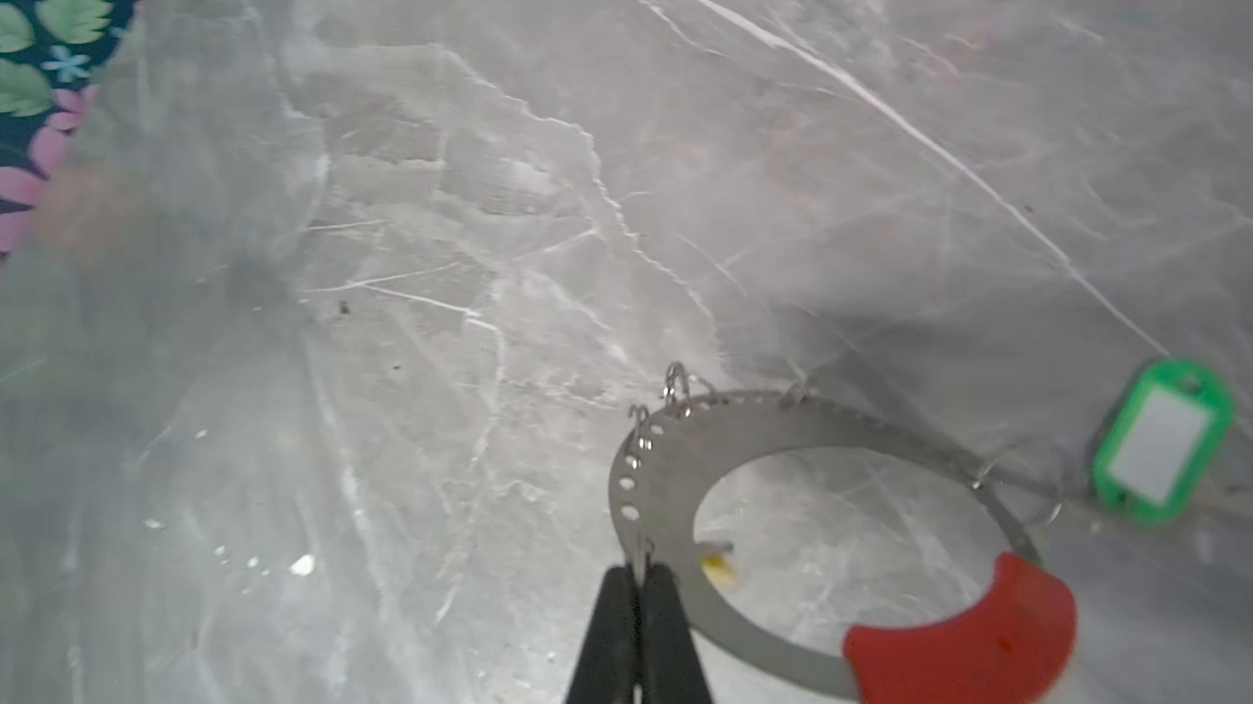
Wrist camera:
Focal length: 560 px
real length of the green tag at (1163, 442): 4.9 cm
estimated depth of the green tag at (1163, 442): 16.7 cm
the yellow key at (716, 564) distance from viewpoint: 20.2 cm
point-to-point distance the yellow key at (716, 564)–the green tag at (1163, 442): 14.2 cm
